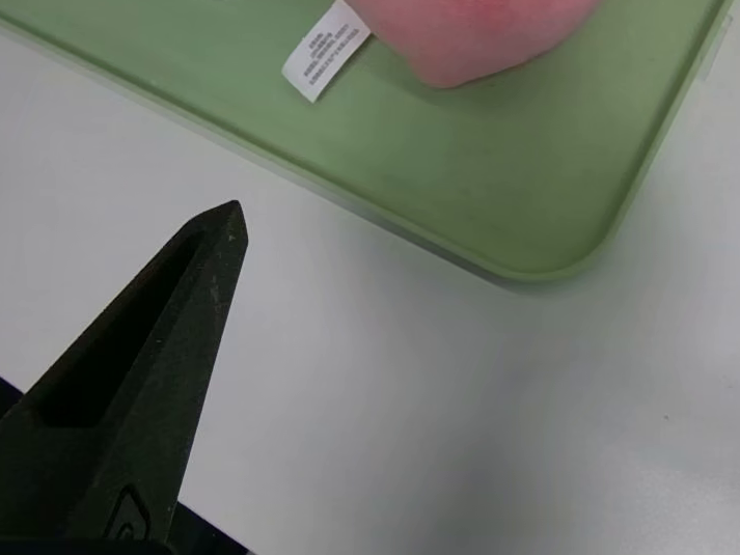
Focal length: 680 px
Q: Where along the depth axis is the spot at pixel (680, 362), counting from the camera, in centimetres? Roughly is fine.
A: 24
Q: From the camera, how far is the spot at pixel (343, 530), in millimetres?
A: 271
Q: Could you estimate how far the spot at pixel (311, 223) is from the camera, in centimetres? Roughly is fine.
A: 30
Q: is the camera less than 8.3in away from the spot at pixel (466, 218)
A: nope
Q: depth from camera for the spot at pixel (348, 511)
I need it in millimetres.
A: 272
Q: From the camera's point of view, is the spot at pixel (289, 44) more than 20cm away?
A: yep
